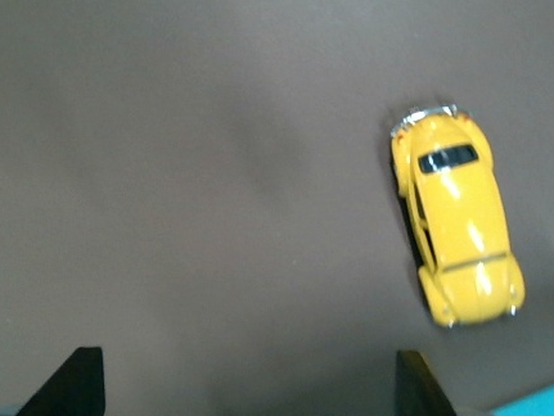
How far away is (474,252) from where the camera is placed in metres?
0.23

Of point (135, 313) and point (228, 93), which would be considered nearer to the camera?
point (228, 93)

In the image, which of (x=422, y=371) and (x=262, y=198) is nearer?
(x=422, y=371)

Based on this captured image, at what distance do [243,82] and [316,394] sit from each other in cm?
17.6

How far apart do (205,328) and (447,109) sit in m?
0.17

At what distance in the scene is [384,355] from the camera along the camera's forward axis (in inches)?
10.80

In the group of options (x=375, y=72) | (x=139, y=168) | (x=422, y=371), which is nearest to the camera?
(x=422, y=371)

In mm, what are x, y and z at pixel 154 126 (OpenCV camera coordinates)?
(-66, -44, 267)

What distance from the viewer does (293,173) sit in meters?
0.26

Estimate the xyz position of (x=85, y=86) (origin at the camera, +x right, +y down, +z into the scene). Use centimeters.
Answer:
(-10.4, -6.6, 26.8)

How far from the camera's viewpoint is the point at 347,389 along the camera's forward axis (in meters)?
0.28

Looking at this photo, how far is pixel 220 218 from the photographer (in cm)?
27.1

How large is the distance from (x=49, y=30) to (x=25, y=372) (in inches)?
7.76

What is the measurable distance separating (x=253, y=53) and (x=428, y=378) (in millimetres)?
185

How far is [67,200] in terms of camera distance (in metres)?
0.28

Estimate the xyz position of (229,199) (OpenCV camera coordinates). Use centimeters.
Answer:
(-2.5, -0.5, 26.9)

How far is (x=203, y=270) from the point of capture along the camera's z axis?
277mm

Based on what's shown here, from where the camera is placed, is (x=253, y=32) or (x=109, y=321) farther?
(x=109, y=321)

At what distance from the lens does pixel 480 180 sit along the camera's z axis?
0.23 metres

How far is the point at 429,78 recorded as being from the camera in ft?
0.82

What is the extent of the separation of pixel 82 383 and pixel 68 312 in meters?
0.16

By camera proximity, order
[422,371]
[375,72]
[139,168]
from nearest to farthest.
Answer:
[422,371] → [375,72] → [139,168]

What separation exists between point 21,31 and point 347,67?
178mm
